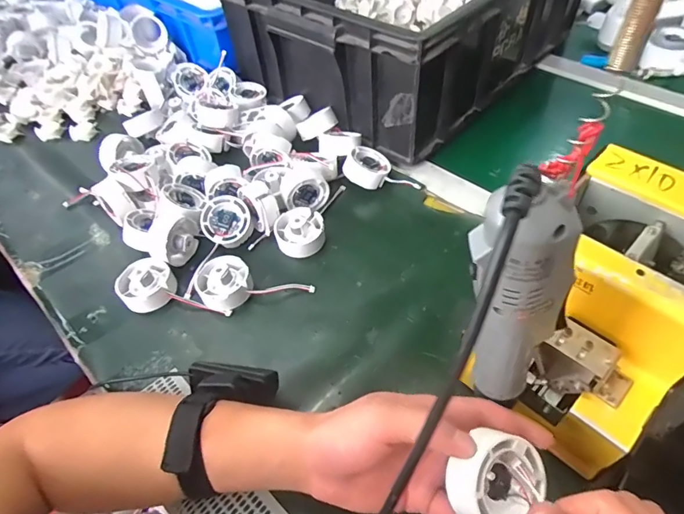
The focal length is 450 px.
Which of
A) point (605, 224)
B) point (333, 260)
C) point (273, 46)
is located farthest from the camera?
point (273, 46)

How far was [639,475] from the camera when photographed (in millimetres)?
523

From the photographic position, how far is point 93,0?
2.903 feet

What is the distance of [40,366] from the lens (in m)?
0.84

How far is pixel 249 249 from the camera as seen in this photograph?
1.675 ft

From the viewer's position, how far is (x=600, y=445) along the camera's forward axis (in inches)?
11.47

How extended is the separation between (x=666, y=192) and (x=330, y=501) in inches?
12.33

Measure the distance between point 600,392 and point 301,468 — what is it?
0.664ft

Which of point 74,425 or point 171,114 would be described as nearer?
point 74,425

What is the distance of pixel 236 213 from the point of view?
50.6 cm

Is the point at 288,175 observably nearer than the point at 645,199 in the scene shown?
No

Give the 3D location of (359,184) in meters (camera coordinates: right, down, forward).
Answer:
(0.021, -0.087, 0.534)

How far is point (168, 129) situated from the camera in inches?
25.36

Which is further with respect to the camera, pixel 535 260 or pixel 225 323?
pixel 225 323

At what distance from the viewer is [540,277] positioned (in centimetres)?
19.1

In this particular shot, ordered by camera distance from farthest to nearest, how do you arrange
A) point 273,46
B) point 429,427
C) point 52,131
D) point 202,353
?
point 52,131 → point 273,46 → point 202,353 → point 429,427

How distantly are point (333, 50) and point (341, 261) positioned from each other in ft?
0.80

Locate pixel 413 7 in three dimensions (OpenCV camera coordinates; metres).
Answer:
(0.109, -0.384, 0.689)

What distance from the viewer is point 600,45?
758 millimetres

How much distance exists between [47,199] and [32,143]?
0.12 metres

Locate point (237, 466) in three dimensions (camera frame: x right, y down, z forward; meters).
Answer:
(-0.070, 0.139, 0.299)

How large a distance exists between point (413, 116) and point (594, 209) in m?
0.24

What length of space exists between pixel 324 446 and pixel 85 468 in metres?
0.16
